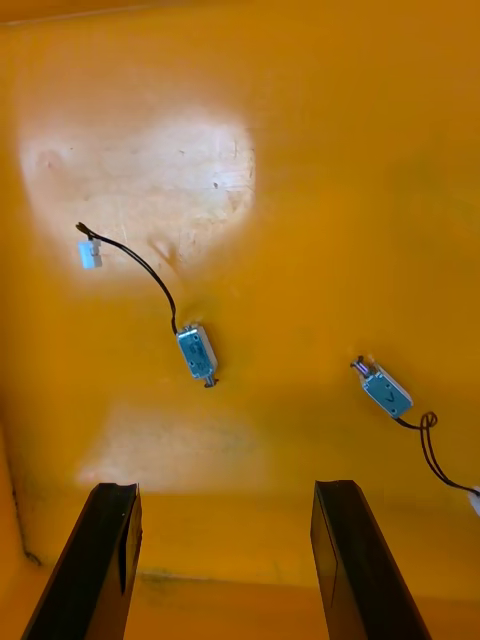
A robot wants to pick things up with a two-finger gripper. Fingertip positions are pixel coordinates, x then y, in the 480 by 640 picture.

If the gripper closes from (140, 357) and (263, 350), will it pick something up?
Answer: Yes

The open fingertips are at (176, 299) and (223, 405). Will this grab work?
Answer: No

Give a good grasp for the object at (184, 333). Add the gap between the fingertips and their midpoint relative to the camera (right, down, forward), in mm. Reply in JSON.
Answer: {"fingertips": [[168, 365], [236, 342]], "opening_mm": 34, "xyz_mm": [-13, 20, 177]}

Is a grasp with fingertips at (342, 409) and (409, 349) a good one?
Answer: Yes

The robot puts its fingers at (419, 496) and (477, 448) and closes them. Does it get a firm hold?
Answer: No

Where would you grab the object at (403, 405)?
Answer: [[351, 410], [412, 360]]

